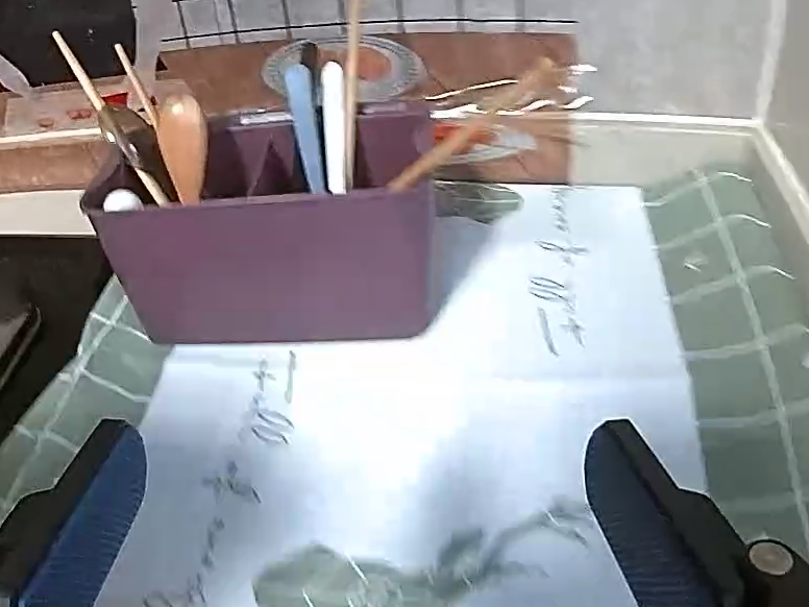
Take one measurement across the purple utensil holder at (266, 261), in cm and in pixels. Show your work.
Physical size ~ 17.9 cm
Opposite edges: (97, 233), (435, 219)
Apparent size = sqrt((435 - 97)**2 + (233 - 219)**2) = 338 px
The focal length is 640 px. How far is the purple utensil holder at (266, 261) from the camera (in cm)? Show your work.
Depth = focal length * physical size / apparent size = 640 * 17.9 / 338 = 33.9 cm
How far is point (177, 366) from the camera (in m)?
0.368
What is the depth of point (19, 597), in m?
0.063
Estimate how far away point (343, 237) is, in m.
0.320
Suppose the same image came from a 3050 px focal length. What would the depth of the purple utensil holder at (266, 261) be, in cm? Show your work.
Depth = focal length * physical size / apparent size = 3050 * 17.9 / 338 = 161.5 cm
